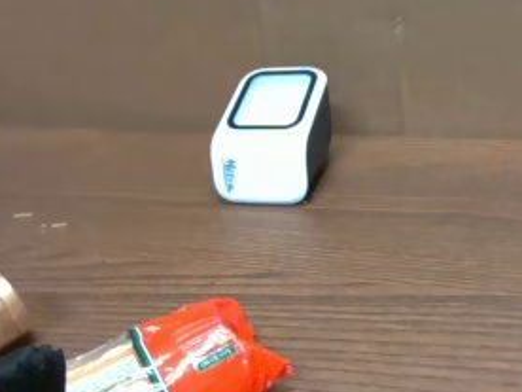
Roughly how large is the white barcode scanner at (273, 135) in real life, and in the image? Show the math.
True size ≈ 10.6 cm
Endpoints: (214, 135), (330, 135)
Size in pixels = 330 − 214 = 116 px
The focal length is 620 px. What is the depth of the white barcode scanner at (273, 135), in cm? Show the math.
Distance from the camera = focal length × true size / size in pixels = 620 × 10.6 / 116 = 56.7 cm
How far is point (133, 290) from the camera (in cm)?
44.8
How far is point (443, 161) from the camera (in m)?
0.59
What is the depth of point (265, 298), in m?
0.42
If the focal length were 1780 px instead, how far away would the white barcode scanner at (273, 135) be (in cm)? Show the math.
Distance from the camera = focal length × true size / size in pixels = 1780 × 10.6 / 116 = 162.7 cm
